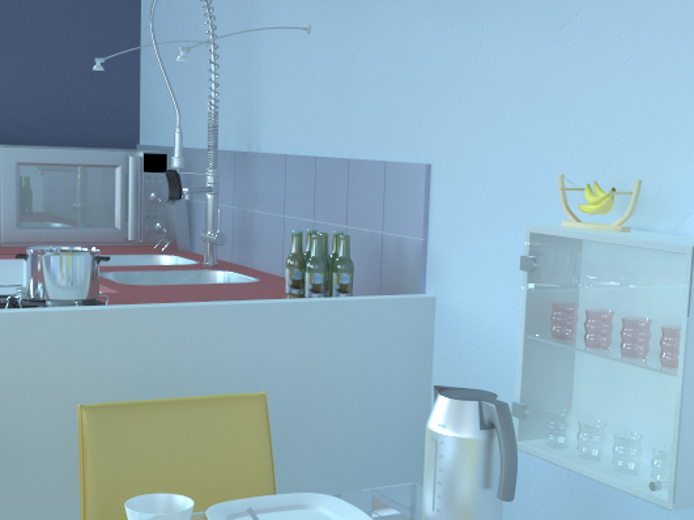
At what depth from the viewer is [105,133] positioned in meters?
4.65

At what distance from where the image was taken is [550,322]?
7.19ft

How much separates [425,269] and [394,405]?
0.35m

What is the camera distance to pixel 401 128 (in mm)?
2962

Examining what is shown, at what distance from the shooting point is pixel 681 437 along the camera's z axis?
1.91 m

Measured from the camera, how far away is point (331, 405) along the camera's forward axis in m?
2.72

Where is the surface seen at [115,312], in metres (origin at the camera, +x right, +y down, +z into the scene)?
(-0.48, 0.11, 2.45)

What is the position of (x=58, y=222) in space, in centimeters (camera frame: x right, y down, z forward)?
(-103, -13, 422)

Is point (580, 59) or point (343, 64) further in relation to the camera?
point (343, 64)

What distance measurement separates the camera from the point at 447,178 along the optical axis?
278cm

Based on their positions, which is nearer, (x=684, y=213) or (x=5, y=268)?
(x=684, y=213)

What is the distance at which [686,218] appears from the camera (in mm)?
2094

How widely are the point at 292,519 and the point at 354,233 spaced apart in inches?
58.6

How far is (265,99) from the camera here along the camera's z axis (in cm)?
367

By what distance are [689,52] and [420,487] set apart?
0.92 m

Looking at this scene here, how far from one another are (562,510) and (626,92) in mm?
879

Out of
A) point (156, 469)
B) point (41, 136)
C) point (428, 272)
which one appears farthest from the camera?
point (41, 136)

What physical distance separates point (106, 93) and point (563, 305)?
291 cm

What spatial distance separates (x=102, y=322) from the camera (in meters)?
2.44

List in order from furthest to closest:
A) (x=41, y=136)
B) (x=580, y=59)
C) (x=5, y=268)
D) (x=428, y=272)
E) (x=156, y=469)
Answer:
(x=41, y=136)
(x=5, y=268)
(x=428, y=272)
(x=580, y=59)
(x=156, y=469)

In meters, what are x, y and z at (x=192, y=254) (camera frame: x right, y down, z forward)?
(-0.54, -0.02, 4.14)

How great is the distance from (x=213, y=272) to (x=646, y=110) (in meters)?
1.80

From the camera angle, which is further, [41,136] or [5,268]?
[41,136]
